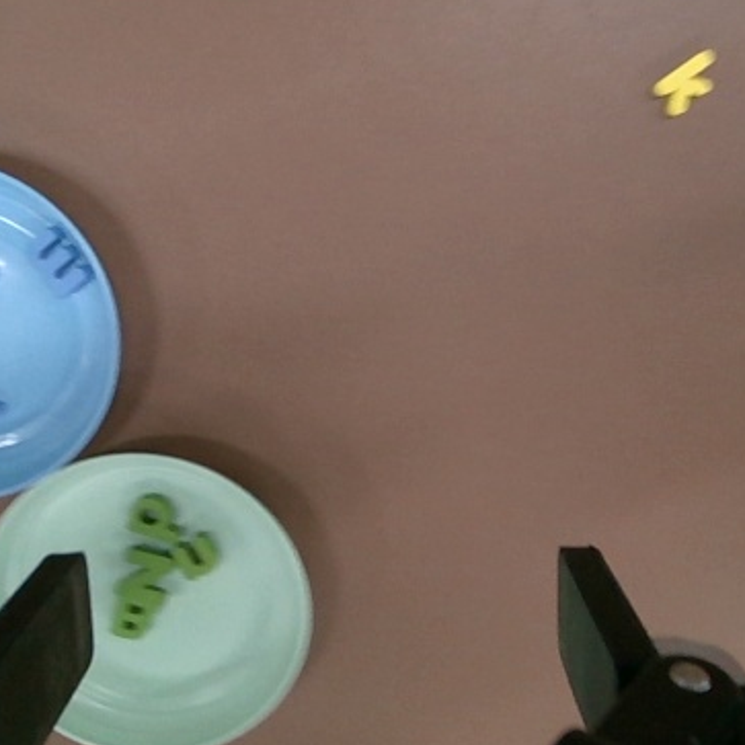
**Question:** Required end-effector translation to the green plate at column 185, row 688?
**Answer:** 10.9 centimeters to the left, then 24.2 centimeters down, then 31.1 centimeters forward

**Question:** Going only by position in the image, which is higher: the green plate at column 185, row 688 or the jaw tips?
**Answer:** the jaw tips

